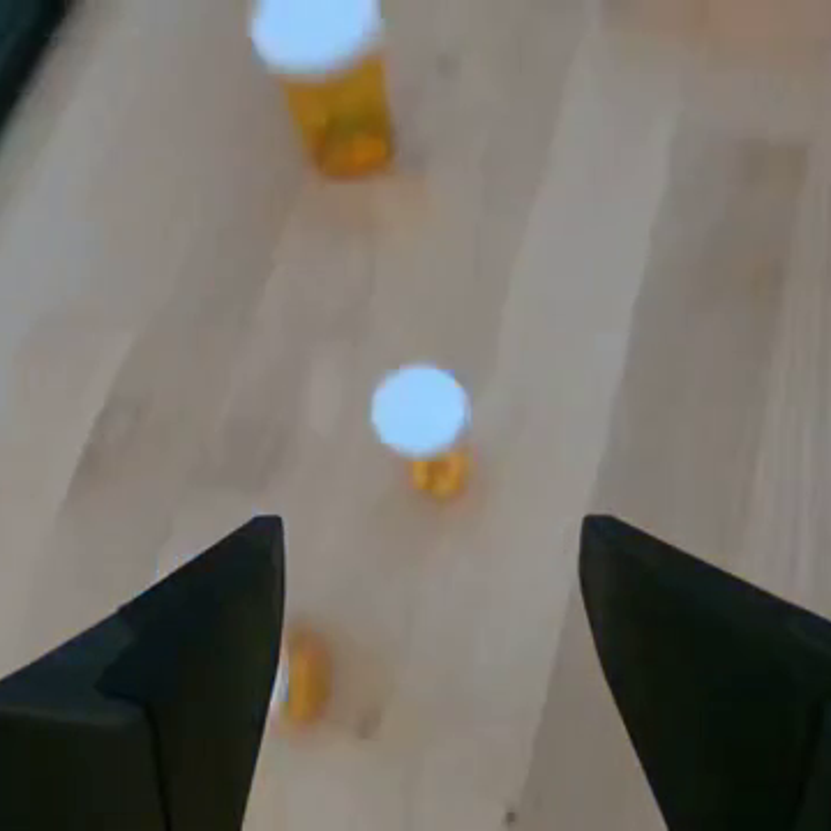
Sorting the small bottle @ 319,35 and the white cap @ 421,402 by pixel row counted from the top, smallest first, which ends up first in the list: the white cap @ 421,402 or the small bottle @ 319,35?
The small bottle.
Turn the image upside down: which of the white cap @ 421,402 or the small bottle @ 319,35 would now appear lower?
The small bottle.
